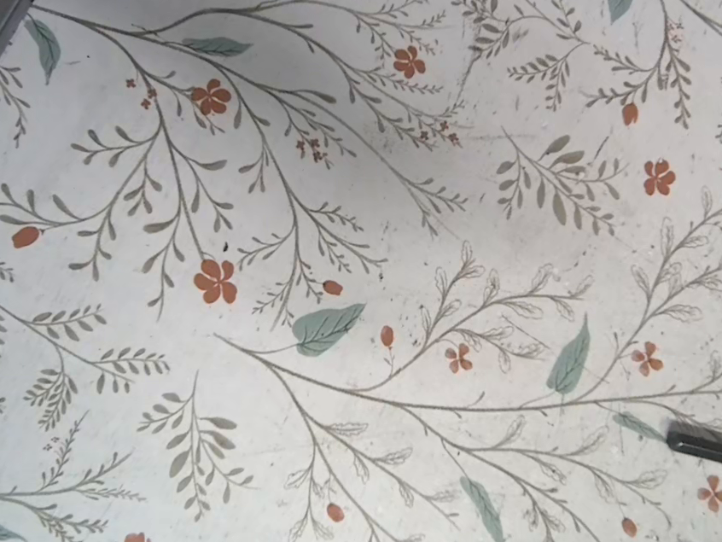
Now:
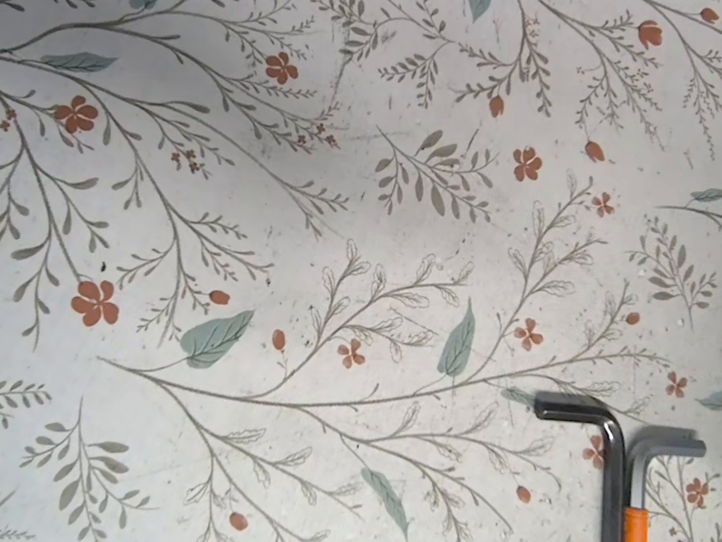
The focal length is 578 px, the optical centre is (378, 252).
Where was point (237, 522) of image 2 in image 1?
[334, 513]
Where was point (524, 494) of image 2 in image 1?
[630, 527]
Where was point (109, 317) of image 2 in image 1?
[227, 297]
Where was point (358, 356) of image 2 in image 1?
[465, 361]
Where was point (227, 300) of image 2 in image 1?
[340, 290]
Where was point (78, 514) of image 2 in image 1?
[186, 483]
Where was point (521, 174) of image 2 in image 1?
[652, 188]
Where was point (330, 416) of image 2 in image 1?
[433, 420]
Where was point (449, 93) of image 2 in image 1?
[580, 97]
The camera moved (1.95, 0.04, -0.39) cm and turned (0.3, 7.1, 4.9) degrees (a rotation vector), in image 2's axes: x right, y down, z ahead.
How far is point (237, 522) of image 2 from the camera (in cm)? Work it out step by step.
In image 1: (334, 513)
Lens distortion: small, but non-square pixels can throw off triangulation
Depth by eye ≈ 24.0 cm
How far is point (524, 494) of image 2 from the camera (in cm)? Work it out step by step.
In image 1: (630, 527)
Lens distortion: small, but non-square pixels can throw off triangulation
Depth by eye ≈ 26.8 cm
